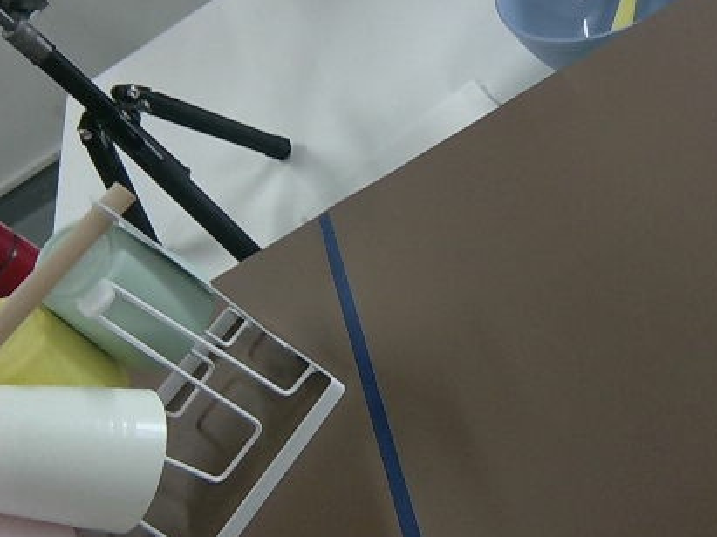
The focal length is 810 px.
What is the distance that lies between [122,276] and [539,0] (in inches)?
16.94

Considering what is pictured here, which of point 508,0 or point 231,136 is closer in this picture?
point 508,0

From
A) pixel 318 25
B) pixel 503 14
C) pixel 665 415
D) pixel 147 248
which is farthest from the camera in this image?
pixel 318 25

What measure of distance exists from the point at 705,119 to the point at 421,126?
0.345 metres

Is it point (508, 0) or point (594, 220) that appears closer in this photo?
point (594, 220)

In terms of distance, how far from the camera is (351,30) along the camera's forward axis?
0.943 meters

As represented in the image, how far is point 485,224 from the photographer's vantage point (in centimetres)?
52.3

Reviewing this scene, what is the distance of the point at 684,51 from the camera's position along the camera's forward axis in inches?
20.18

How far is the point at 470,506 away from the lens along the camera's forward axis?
1.389ft

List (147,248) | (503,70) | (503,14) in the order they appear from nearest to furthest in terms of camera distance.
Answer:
(147,248), (503,14), (503,70)

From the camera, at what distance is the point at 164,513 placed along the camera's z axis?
1.733 ft

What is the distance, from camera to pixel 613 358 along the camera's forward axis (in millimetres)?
424

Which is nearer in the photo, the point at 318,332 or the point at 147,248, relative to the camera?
the point at 147,248

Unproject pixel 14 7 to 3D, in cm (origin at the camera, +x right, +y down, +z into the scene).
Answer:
(-27.8, -21.2, 67.8)

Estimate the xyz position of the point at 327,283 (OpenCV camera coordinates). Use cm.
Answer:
(-2.1, 1.0, 57.1)

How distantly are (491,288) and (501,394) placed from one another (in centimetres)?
7.2

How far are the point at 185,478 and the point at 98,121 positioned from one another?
1.088 feet

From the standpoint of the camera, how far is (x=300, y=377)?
523mm

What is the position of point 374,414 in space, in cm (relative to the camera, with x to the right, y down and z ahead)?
(1.0, 8.7, 48.9)

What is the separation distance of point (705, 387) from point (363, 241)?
10.27 inches

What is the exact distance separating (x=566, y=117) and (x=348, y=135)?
0.336 meters

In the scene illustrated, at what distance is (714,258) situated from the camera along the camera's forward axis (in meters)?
0.423

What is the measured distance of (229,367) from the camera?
0.569m
